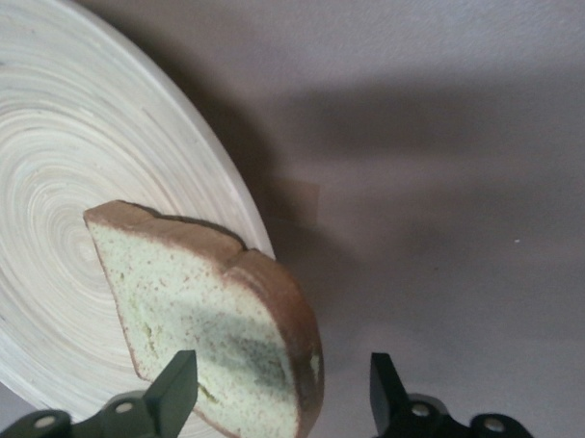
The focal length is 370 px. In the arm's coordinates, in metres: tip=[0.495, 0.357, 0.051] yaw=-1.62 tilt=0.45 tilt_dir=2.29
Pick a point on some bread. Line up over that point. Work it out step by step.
Bread: pixel (189, 289)
Going straight down, the gripper lands at: (286, 368)
Gap right in the picture ≈ -0.041 m
Gap up in the picture ≈ 0.036 m
Picture right, in the arm's axes = (cos(yaw), sin(yaw)) = (cos(-1.62), sin(-1.62)) = (-0.049, -0.999)
Picture up, in the arm's axes = (-sin(yaw), cos(yaw)) = (0.999, -0.049)
Move = gap right * picture right + gap up * picture up = -0.041 * (-0.049, -0.999) + 0.036 * (0.999, -0.049) = (0.038, 0.039) m
Target = tip + move = (0.495, 0.357) + (0.038, 0.039) = (0.533, 0.396) m
Distance to move = sqrt(0.038^2 + 0.039^2) = 0.054 m
Lined up to begin with (within 0.02 m)? 0.054 >= 0.02, so no
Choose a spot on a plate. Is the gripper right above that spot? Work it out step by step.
Plate: pixel (97, 127)
Going straight down, the gripper lands at: (286, 368)
Gap right in the picture ≈ -0.111 m
Gap up in the picture ≈ 0.095 m
Picture right, in the arm's axes = (cos(yaw), sin(yaw)) = (cos(-1.62), sin(-1.62)) = (-0.049, -0.999)
Picture up, in the arm's axes = (-sin(yaw), cos(yaw)) = (0.999, -0.049)
Move = gap right * picture right + gap up * picture up = -0.111 * (-0.049, -0.999) + 0.095 * (0.999, -0.049) = (0.100, 0.106) m
Target = tip + move = (0.495, 0.357) + (0.100, 0.106) = (0.595, 0.463) m
Distance to move = sqrt(0.100^2 + 0.106^2) = 0.146 m
Lined up (within 0.02 m)? 0.146 >= 0.02, so no
